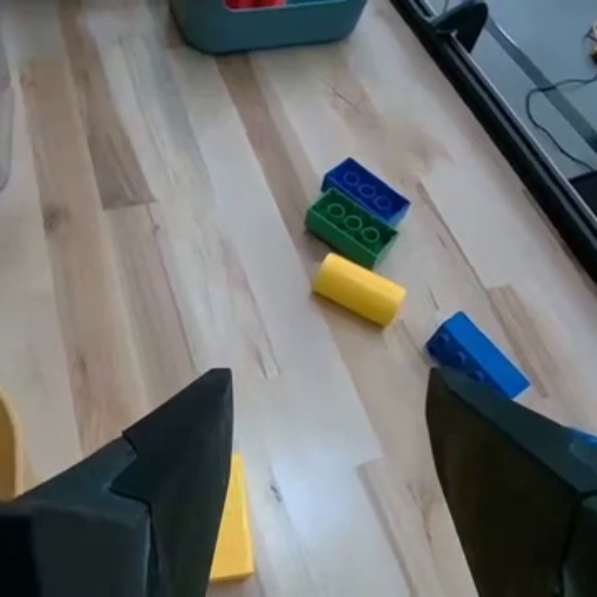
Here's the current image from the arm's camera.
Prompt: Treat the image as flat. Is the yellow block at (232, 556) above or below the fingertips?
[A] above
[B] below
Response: B

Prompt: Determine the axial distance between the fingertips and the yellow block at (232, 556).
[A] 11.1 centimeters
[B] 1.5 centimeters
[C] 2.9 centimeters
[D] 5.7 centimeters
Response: A

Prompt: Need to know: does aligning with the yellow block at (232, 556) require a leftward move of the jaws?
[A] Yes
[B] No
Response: A

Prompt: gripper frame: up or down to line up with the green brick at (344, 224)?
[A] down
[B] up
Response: A

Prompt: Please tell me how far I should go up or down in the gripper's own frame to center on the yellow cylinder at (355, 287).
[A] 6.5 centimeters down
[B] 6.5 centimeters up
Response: A

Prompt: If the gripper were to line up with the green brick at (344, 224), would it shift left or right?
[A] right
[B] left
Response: A

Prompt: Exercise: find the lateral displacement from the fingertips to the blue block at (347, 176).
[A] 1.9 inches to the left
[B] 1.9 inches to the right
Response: B

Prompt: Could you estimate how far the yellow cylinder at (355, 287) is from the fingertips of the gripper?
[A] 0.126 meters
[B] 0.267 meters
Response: B

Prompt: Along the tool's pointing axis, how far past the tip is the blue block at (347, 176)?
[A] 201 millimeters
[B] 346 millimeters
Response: B

